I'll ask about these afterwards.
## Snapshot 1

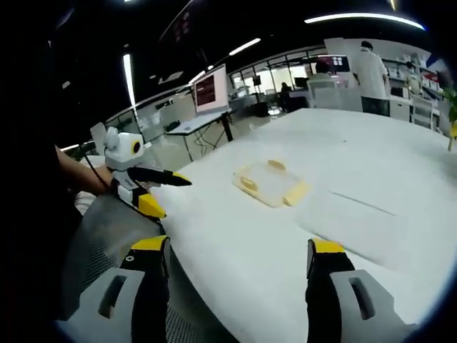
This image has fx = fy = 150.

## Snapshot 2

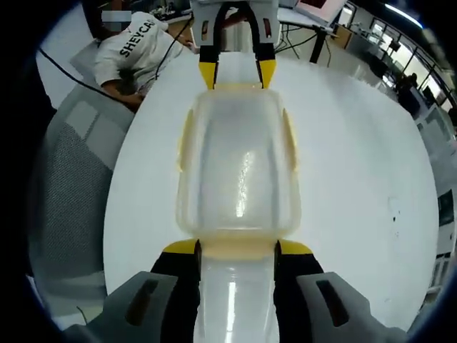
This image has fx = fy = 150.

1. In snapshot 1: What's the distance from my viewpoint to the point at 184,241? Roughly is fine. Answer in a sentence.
The distance from the camera to the point at 184,241 is 27 cm.
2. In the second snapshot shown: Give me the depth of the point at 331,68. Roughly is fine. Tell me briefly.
The depth of the point at 331,68 is 35 cm.
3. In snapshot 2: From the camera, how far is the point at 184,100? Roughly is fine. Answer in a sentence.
The z-distance from the camera to the point at 184,100 is 28 cm.
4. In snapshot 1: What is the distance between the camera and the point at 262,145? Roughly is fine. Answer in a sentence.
The distance from the camera to the point at 262,145 is 57 cm.
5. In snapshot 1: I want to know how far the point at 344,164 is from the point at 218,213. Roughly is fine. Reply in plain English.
Straight-line distance, the point at 344,164 to the point at 218,213: 34 cm.
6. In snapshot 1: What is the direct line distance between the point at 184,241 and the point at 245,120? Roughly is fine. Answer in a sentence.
A string stretched from the point at 184,241 to the point at 245,120 would measure 503 cm.
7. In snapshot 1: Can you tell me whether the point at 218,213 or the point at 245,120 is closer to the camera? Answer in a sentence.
In the comparison between the point at 218,213 and the point at 245,120, the closer to the camera is the point at 218,213.
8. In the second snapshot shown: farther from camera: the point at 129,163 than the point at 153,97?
no
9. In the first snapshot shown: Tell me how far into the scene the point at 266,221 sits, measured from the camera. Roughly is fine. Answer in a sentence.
The picture puts the point at 266,221 at a depth of 27 cm.
